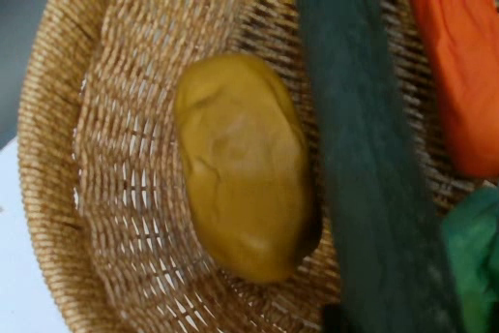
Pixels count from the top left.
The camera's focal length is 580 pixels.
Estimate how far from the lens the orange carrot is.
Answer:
about 22.9 cm
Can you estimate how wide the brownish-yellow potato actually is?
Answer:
about 4.9 cm
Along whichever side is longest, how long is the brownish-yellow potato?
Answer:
about 9.3 cm
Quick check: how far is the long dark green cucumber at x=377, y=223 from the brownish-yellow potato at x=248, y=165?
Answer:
about 7.4 cm
